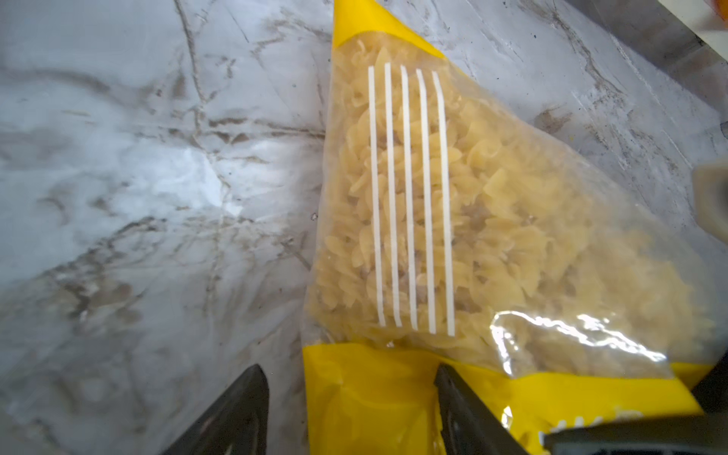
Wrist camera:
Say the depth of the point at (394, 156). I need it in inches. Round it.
About 4 in from the camera.
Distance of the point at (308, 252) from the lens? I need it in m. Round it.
About 0.12 m.
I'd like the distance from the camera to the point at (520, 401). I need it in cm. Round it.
Looks like 9 cm.
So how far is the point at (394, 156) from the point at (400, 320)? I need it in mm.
Best guess: 60 mm.
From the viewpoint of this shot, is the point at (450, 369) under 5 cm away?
no
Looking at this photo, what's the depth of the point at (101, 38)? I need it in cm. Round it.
Looks like 11 cm.
